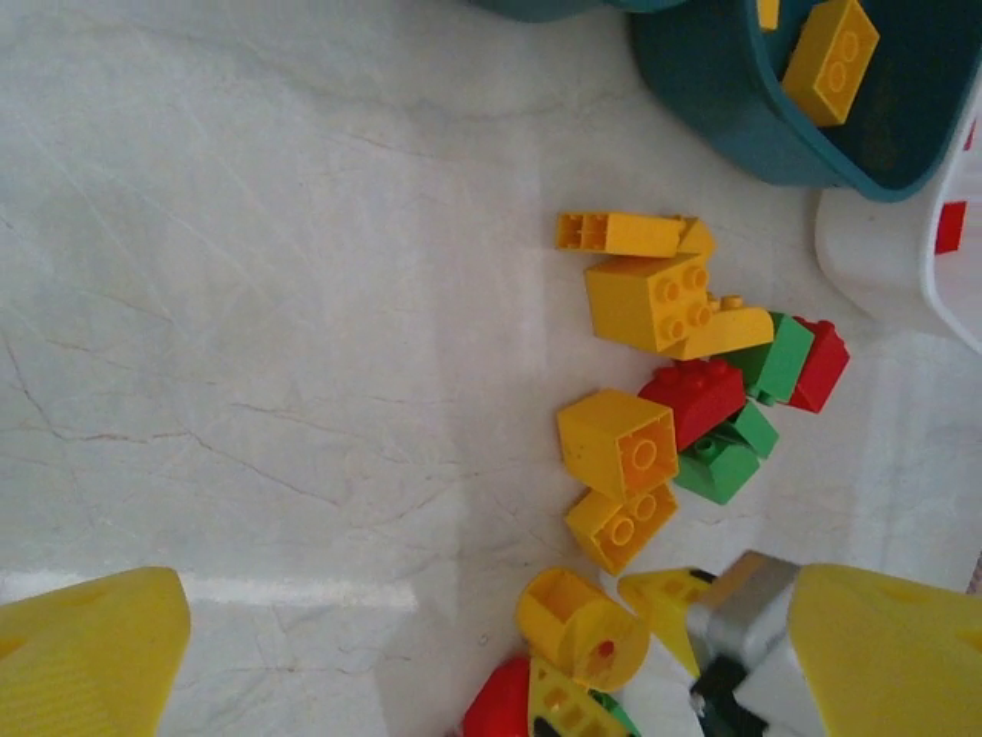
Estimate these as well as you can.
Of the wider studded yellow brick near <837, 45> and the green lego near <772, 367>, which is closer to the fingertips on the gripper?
green lego
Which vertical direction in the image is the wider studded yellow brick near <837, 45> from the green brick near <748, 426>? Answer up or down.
up
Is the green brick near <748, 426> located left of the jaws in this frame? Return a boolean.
false
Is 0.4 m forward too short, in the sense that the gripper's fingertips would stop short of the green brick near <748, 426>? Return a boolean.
false
